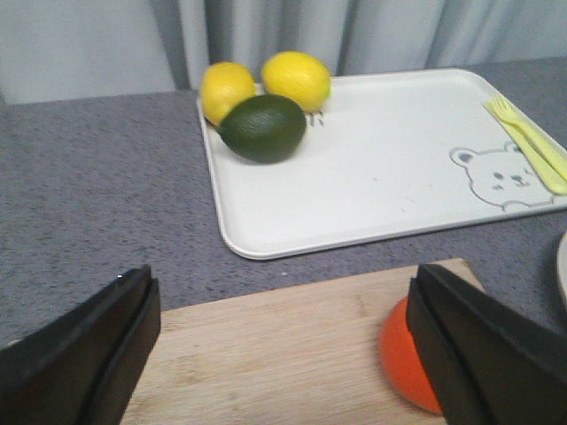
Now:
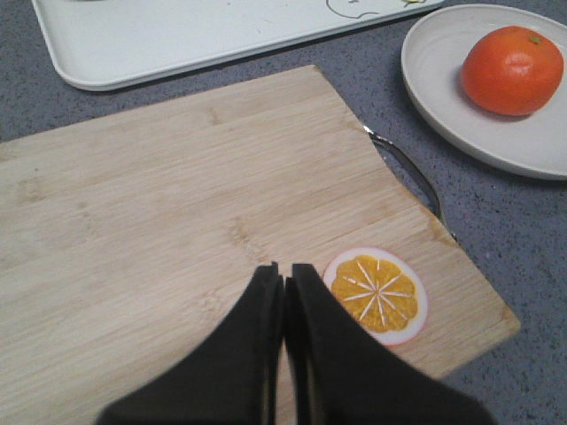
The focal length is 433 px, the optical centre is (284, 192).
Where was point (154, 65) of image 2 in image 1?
[303, 237]
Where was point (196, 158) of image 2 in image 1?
[342, 355]
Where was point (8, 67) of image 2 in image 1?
[178, 223]
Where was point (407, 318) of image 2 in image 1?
out of view
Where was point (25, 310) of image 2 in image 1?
out of view
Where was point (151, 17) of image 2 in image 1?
[303, 185]
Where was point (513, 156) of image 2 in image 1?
out of view
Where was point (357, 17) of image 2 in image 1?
[502, 205]
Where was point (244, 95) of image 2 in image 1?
[391, 286]
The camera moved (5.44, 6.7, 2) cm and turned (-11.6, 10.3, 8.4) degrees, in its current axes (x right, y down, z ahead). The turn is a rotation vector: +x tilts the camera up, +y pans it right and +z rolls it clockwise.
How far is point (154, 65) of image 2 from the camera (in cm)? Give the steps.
Match in image 1: (303, 237)
Lens distortion: small
Without the rotation = (303, 237) rotated by (11.6, -10.3, -8.4) degrees = (225, 152)
Parallax in y = 152 - 65 = 87 px
Pixels from centre = 152 - 192 = -40 px
Depth = (focal length * move down - pixels from centre * move ahead) / parallax = (433 * 6.7 - (-40) * 2) / 87 = (2901.1 - (-80)) / 87 = 2981.1 / 87 = 34.3 cm
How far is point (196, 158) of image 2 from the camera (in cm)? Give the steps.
Match in image 1: (342, 355)
Lens distortion: small
Without the rotation = (342, 355) rotated by (11.6, -10.3, -8.4) degrees = (278, 256)
Parallax in y = 256 - 158 = 98 px
Pixels from centre = 256 - 192 = 64 px
Depth = (focal length * move down - pixels from centre * move ahead) / parallax = (433 * 6.7 - 64 * 2) / 98 = (2901.1 - 128) / 98 = 2773.1 / 98 = 28.3 cm
